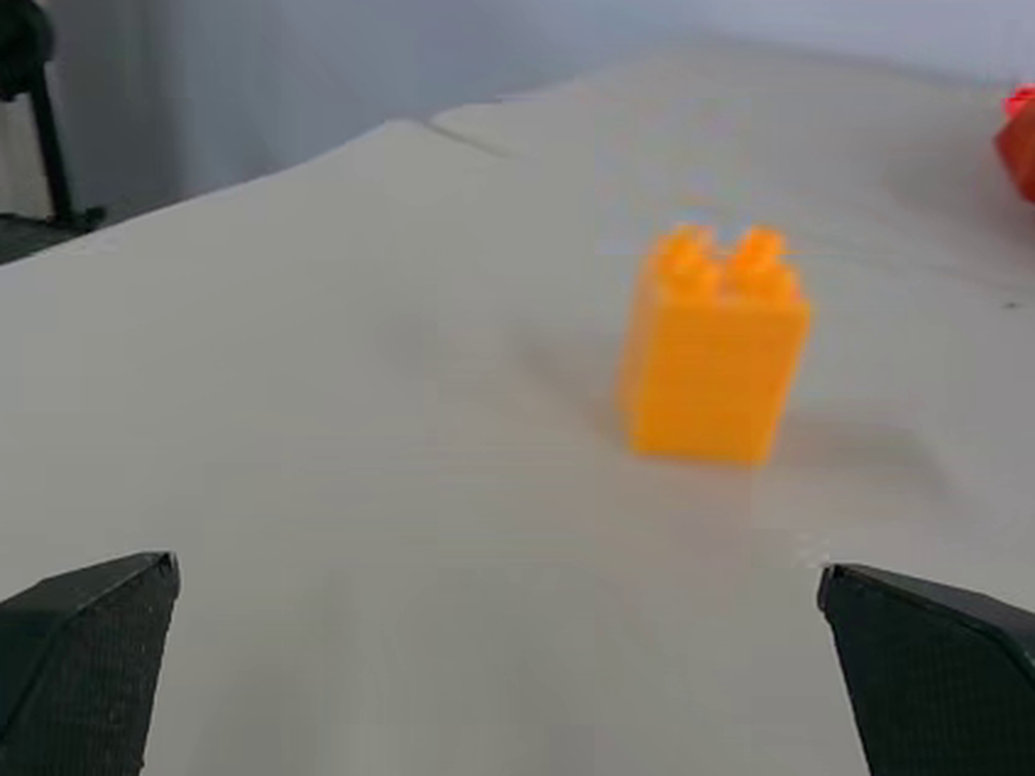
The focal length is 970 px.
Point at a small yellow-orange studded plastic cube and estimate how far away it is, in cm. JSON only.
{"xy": [718, 331], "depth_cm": 19.8}
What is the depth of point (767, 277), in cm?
20.3
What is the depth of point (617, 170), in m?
0.386
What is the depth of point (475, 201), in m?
0.342
